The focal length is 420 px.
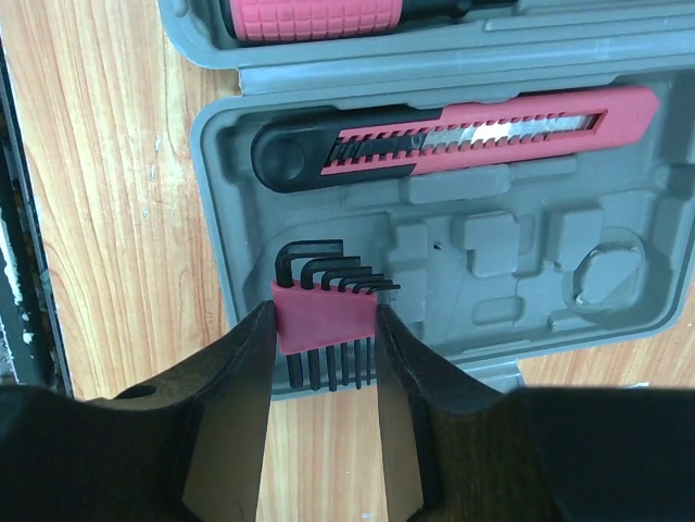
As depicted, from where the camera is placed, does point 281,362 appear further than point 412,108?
Yes

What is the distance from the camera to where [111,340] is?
0.607 feet

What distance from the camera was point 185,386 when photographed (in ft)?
0.252

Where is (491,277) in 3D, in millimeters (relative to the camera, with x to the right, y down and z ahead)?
(66, 9, 188)

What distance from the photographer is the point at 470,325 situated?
19.9 cm

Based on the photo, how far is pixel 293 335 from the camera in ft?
0.482

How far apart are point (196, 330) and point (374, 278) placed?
94 mm

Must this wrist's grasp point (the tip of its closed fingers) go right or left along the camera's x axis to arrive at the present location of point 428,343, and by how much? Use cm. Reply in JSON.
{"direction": "right", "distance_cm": 4.6}

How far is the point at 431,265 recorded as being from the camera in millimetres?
181

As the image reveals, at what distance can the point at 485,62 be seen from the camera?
5.66 inches

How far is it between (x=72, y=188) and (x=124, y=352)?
0.245ft

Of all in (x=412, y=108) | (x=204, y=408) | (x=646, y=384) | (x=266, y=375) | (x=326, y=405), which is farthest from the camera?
(x=646, y=384)

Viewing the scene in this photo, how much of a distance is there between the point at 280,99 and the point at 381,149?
0.130 feet

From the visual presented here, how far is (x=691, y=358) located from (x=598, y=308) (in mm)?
91

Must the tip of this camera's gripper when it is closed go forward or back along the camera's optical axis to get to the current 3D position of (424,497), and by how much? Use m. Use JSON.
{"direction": "back", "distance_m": 0.081}

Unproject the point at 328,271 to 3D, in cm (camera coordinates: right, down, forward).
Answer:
(-0.5, 0.4, 13.9)

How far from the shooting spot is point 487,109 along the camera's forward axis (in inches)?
6.01

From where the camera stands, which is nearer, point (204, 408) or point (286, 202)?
point (204, 408)

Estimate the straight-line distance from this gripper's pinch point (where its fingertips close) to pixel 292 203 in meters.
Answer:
0.047

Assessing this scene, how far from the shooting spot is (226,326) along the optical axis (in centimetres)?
19.1

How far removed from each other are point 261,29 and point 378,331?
9.8 centimetres

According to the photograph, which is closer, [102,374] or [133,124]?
[133,124]

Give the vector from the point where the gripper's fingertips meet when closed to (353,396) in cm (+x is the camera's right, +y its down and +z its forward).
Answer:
(1.1, 5.1, 6.6)

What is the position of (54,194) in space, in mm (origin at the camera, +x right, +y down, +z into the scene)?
(-110, -24, 159)

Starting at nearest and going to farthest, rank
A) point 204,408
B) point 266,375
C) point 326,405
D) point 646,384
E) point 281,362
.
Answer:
point 204,408, point 266,375, point 281,362, point 326,405, point 646,384

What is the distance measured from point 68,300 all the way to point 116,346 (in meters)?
0.028

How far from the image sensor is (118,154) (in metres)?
0.157
